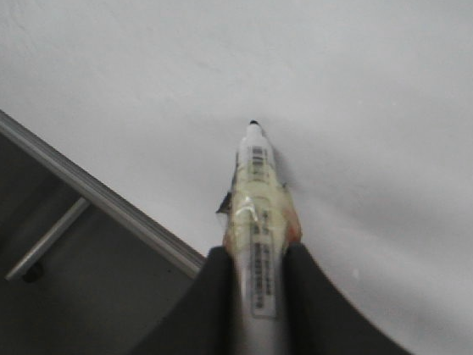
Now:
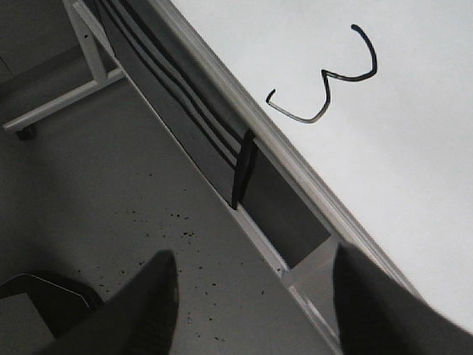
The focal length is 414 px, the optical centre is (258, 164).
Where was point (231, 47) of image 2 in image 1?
[132, 182]
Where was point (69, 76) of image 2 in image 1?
[57, 201]
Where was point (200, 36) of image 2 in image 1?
[96, 178]
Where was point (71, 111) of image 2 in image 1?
[70, 235]
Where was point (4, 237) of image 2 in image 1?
out of view
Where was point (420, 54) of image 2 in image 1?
[367, 138]
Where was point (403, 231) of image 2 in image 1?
out of view
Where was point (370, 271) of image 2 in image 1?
on the gripper
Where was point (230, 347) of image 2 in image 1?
out of view
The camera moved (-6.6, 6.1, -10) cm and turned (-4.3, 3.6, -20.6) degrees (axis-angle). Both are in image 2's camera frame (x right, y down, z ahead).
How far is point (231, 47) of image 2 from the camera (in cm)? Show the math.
In image 1: (132, 182)
Lens distortion: small
Without the rotation = (132, 182) rotated by (4.3, -3.6, 20.6) degrees = (110, 100)
Parallax in x = 110 − 231 = -121 px
Pixels from centre = 110 − 258 = -148 px
Depth = (focal length × move right − pixels from centre × move ahead) / parallax = (414 × (-6.6) − (-148) × (-10)) / (-121) = (-2732.4 − 1480) / (-121) = -4212.4 / (-121) = 34.8 cm
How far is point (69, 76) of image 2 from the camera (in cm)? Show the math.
In image 1: (57, 201)
Lens distortion: small
Without the rotation = (57, 201) rotated by (4.3, -3.6, 20.6) degrees = (29, 91)
Parallax in x = 29 − 69 = -40 px
Pixels from centre = 29 − 258 = -229 px
Depth = (focal length × move right − pixels from centre × move ahead) / parallax = (414 × (-6.6) − (-229) × (-10)) / (-40) = (-2732.4 − 2290) / (-40) = -5022.4 / (-40) = 125.6 cm
